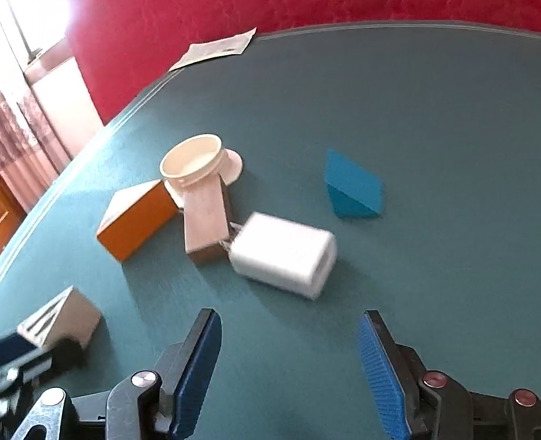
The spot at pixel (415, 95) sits 24.9 centimeters from the camera.
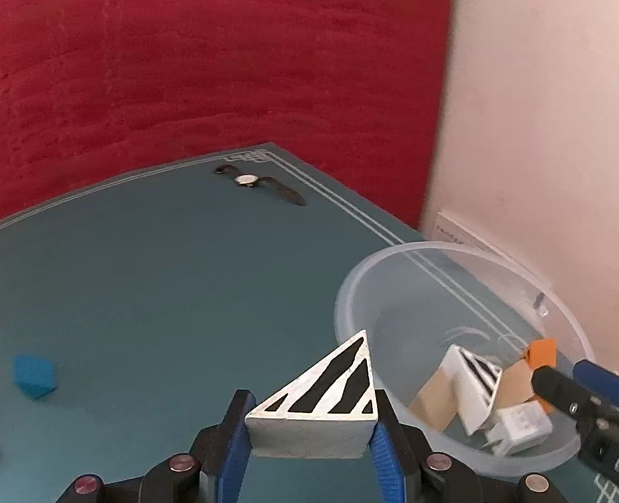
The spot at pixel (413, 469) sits 6.5 centimeters from the camera.
